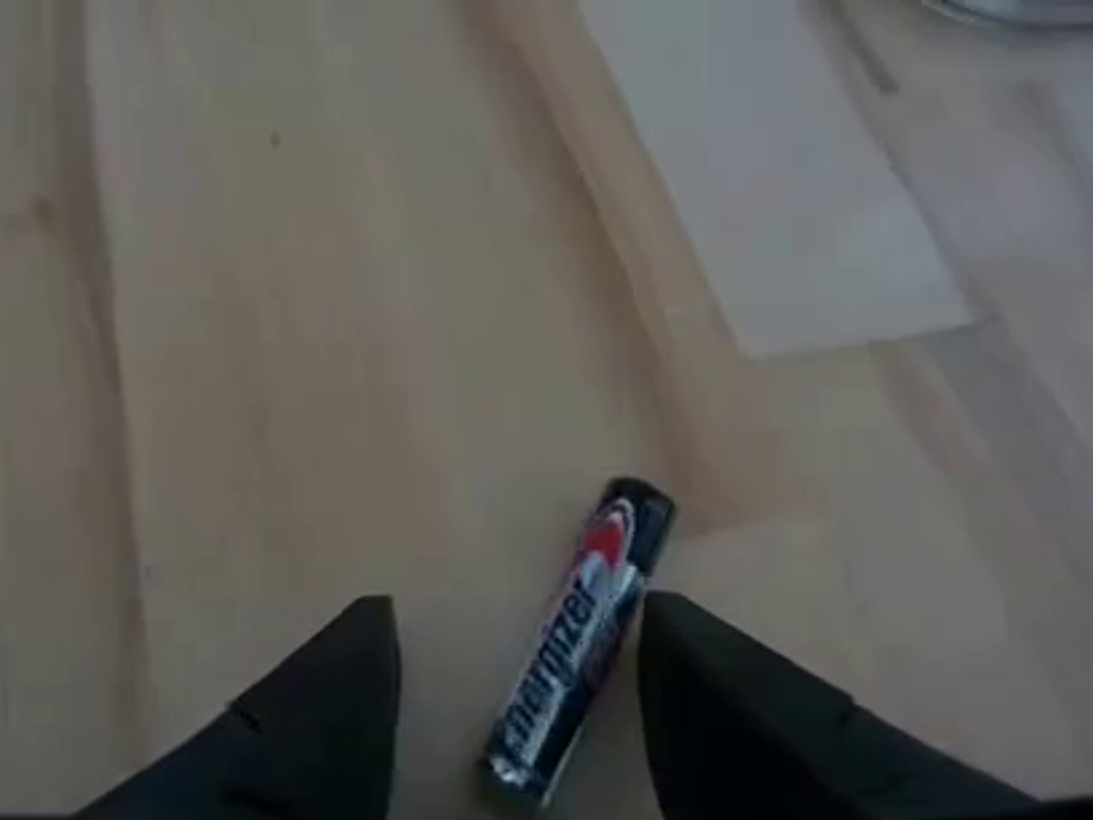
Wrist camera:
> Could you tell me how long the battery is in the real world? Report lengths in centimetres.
I make the battery about 4.4 centimetres.
